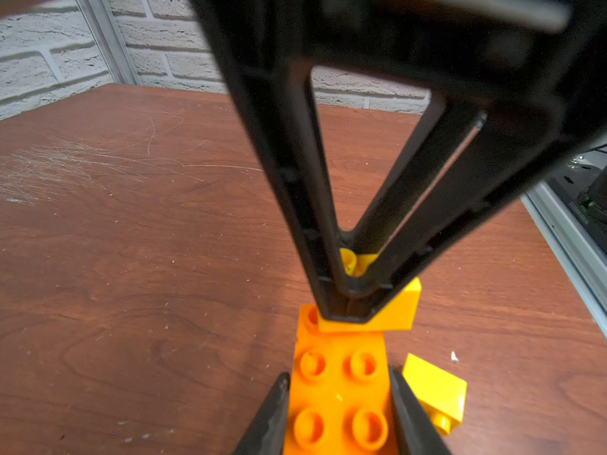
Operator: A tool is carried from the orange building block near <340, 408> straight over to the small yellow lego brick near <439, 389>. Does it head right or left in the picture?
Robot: Right
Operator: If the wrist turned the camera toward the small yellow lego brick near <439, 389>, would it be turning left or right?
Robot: Right
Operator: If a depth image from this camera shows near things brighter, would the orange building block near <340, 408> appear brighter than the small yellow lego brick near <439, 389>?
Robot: Yes
